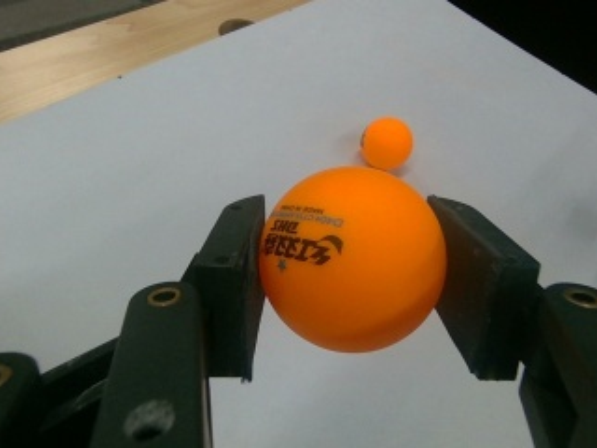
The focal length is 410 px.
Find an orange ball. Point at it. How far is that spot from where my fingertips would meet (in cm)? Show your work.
Where the fingertips would meet: at (340, 231), depth ≈ 11.2 cm
Orange ball: at (351, 258), depth ≈ 8.1 cm
Forward = object depth − fingertip depth = 8.1 − 11.2 = -3.1 cm
Right of the fingertips ≈ 0.0 cm
Down from the fingertips ≈ 0.5 cm
Straight-line distance = √(forward² + right² + down²) = √((-3.1)² + 0.0² + 0.5²) = 3.1 cm
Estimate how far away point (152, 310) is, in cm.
6.8
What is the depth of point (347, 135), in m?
0.344
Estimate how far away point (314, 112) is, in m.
0.352
